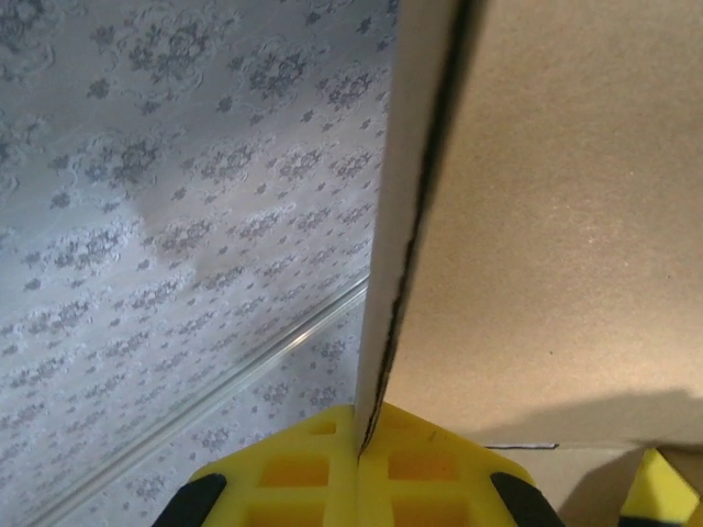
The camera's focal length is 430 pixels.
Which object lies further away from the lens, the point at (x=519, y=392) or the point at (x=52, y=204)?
The point at (x=52, y=204)
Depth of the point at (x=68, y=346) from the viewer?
41.5 centimetres
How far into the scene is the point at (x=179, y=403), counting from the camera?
73.8 centimetres
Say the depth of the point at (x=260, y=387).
78.4 centimetres
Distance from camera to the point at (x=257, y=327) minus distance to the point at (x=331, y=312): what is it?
-11.9 centimetres
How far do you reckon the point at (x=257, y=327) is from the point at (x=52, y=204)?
44.7 centimetres
